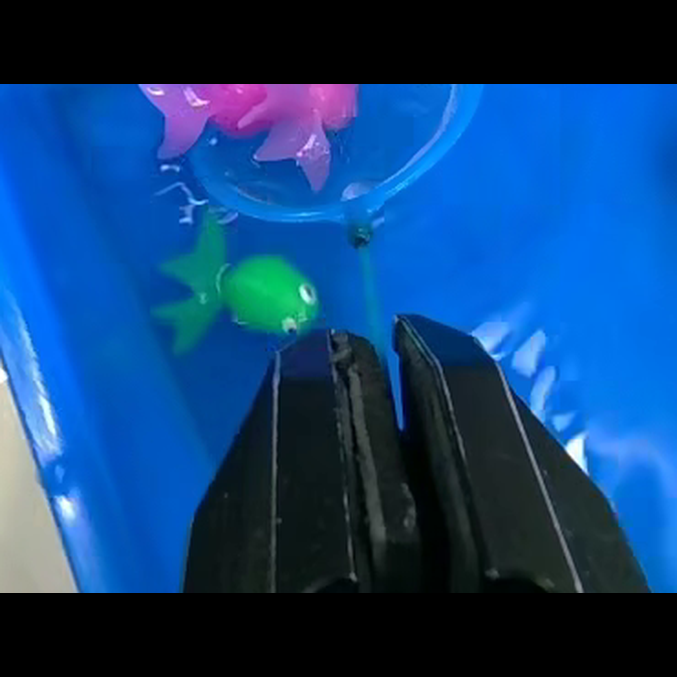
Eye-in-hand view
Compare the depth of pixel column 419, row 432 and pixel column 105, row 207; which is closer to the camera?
Pixel column 419, row 432
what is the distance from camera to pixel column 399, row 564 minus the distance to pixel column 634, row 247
-106 millimetres
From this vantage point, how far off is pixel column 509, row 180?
174 millimetres
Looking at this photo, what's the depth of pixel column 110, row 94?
183 millimetres
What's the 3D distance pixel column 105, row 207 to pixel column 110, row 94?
33 millimetres
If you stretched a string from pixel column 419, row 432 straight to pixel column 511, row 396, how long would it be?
10 millimetres
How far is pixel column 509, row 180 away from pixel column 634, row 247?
33 millimetres
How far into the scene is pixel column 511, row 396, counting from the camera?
72 millimetres
